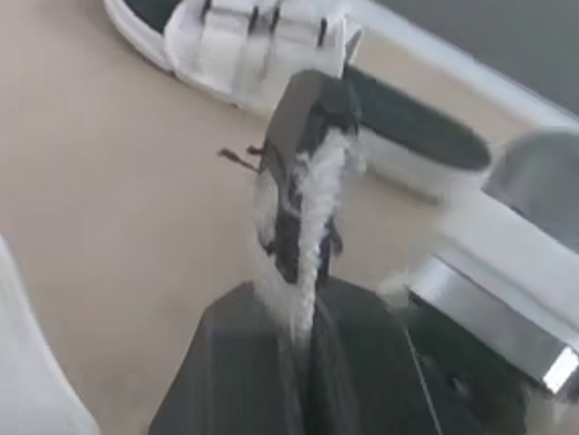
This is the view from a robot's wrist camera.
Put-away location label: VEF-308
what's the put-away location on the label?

The put-away location is VEF-308.

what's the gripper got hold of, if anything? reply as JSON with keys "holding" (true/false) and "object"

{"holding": true, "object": "dark item with fuzzy white material along it"}

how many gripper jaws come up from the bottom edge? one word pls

Two

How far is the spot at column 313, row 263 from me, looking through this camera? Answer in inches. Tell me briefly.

3.1 inches, roughly.

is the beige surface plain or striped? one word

Plain

